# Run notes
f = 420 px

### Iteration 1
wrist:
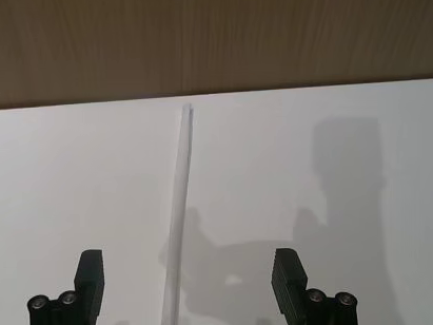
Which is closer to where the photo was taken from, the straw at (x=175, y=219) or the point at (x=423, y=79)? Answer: The straw at (x=175, y=219).
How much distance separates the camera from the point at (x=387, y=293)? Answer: 0.257 meters.
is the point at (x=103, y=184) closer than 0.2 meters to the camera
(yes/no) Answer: No.
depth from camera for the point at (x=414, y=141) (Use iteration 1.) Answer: 0.365 meters.

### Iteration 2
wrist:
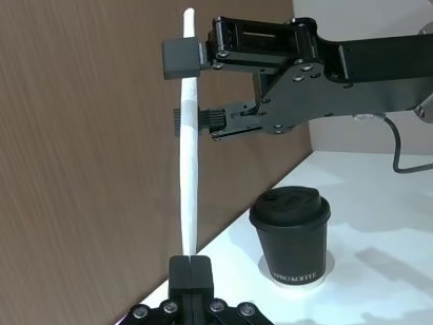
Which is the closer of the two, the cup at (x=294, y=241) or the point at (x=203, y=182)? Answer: The cup at (x=294, y=241).
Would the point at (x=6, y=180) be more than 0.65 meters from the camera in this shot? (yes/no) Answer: No.
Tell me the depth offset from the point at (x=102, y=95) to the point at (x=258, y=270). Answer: 0.083 meters.

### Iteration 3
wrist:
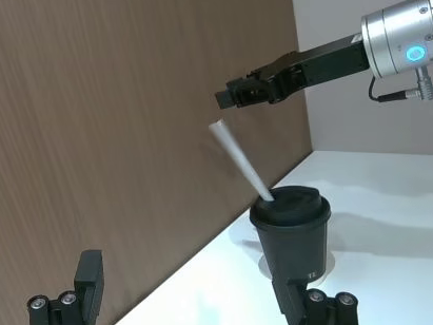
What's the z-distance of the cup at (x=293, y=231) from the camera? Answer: 0.449 meters.
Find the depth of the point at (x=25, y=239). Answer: 0.396 meters.
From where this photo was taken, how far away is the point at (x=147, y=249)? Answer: 0.533 meters.
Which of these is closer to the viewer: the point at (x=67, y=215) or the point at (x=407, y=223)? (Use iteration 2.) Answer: The point at (x=67, y=215).
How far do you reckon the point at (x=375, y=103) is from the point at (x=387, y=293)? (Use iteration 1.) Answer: 0.202 meters.
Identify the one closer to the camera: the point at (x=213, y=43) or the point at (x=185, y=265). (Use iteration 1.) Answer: The point at (x=185, y=265).
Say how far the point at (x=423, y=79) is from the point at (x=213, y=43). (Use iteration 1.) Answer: 0.219 meters.
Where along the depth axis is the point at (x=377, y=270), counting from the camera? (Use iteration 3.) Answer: 0.510 meters.
